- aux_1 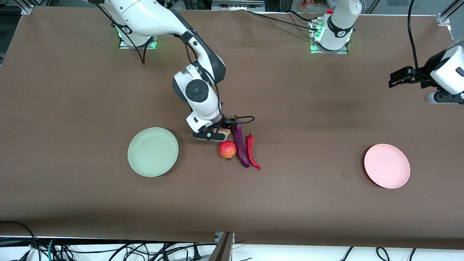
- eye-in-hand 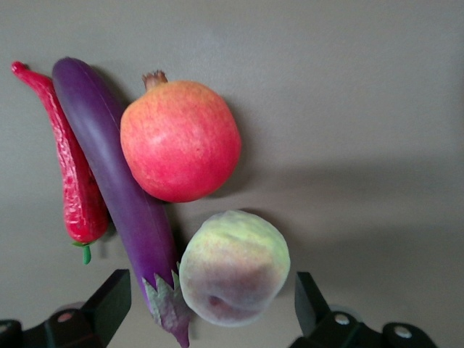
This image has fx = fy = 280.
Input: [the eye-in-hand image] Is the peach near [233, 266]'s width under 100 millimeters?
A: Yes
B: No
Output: A
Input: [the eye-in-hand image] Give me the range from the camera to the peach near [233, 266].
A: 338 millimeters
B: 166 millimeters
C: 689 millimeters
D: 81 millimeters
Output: B
